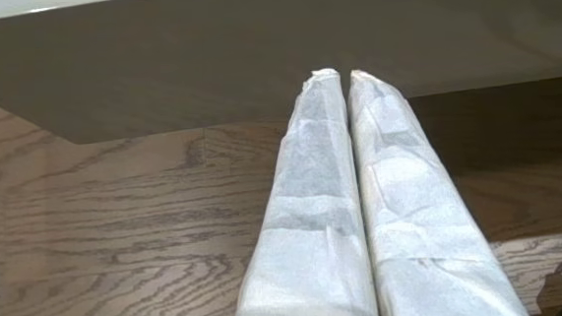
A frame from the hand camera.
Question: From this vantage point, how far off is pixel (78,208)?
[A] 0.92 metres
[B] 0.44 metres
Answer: A

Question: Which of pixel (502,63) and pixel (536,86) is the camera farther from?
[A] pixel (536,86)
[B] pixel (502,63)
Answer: A

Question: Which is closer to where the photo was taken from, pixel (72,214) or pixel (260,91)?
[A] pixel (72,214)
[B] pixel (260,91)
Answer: B

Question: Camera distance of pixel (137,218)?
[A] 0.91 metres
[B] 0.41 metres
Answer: A

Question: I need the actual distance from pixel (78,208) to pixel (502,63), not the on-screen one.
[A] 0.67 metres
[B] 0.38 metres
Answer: A

